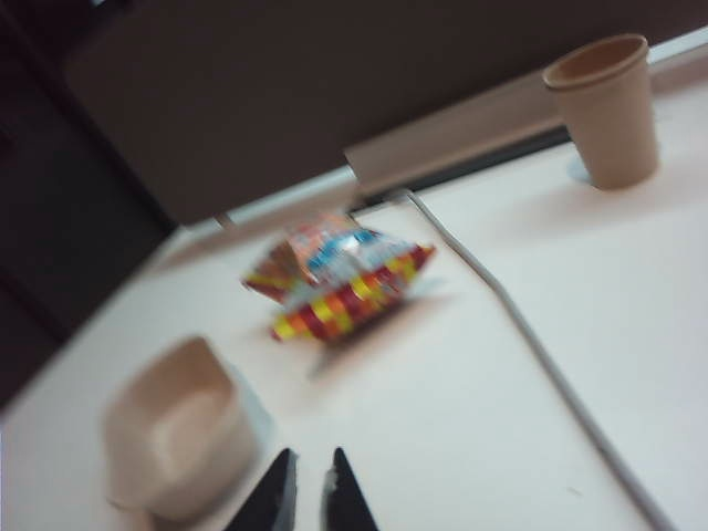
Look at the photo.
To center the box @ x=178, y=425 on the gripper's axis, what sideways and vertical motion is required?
163mm left; 287mm down.
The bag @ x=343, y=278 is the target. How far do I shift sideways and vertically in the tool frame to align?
10mm left; 135mm down.
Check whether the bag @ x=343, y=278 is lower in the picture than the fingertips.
No.
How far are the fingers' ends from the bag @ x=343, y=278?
Around 301mm.
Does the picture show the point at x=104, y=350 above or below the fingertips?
Above.
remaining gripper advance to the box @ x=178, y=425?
Around 252mm.
